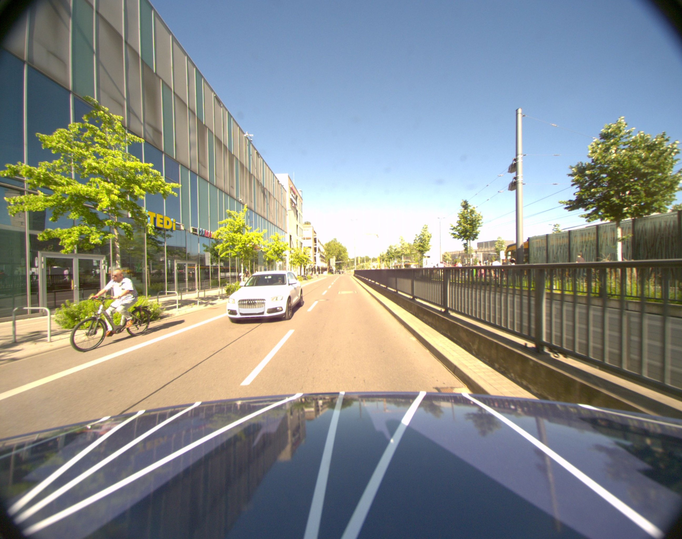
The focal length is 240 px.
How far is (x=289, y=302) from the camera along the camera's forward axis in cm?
806

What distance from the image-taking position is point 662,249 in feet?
25.9

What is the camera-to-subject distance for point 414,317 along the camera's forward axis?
22.3ft

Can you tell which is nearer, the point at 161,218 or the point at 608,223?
the point at 608,223

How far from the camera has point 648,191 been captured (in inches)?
288

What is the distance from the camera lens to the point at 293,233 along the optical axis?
51.9 meters

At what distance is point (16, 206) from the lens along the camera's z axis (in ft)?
23.3

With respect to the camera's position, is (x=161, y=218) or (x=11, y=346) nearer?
(x=11, y=346)

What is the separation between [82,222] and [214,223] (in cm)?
1397

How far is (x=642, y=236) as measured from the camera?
837cm

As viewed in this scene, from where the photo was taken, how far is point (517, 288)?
294 cm

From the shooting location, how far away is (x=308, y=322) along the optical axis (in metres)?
7.90

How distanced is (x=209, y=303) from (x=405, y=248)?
2959 centimetres

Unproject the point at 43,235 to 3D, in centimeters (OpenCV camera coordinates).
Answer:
(-826, -101, 662)

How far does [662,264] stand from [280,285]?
1303cm

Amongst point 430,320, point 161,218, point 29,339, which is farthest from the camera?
point 161,218

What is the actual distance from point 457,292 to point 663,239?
9.08 m

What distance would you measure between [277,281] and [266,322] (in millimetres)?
3456

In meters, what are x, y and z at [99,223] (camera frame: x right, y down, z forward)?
(-7.91, -1.58, 7.79)

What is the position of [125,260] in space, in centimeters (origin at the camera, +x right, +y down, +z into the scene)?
(-1377, -70, 1518)

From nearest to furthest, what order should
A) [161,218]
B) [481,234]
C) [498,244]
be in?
[161,218] → [481,234] → [498,244]

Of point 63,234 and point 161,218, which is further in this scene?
point 161,218

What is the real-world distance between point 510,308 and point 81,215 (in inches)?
439
